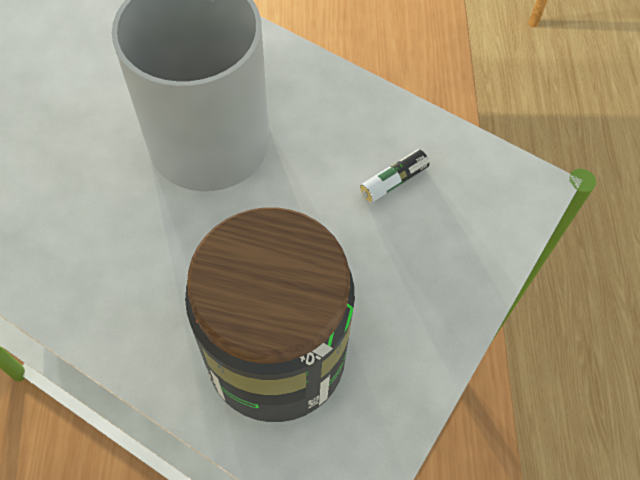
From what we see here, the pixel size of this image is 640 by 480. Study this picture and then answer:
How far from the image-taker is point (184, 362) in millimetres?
454

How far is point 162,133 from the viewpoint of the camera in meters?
0.458

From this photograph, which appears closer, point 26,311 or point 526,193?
point 26,311

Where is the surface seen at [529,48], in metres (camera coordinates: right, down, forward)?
(0.560, -0.512, 1.996)

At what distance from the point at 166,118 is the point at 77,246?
0.371 feet

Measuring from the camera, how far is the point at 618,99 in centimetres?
192.4

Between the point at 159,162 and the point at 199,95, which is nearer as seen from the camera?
the point at 199,95

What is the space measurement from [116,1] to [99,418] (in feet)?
1.712

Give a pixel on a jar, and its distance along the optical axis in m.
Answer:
[271,312], 0.344 m

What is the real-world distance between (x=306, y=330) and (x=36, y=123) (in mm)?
302

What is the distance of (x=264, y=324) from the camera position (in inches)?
13.43

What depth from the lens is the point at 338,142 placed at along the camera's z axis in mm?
531

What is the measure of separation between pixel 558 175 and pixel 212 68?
9.96 inches

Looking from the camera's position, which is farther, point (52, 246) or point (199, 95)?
point (52, 246)

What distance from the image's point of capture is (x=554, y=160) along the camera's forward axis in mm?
1833

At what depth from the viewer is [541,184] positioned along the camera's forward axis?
20.39 inches

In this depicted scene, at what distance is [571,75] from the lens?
1.957 m

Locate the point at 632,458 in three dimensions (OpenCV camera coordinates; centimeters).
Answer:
(63.0, 44.1, 150.6)
